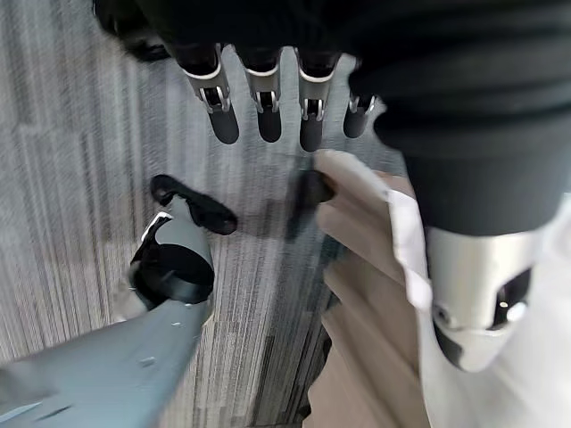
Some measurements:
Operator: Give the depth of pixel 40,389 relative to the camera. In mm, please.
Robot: 189mm
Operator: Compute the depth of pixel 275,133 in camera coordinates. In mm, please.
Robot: 192mm
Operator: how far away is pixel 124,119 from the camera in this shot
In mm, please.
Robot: 571mm
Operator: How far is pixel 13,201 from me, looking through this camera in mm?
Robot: 587mm
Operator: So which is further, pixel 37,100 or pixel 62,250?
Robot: Pixel 62,250
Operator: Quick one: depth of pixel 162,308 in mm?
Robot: 278mm
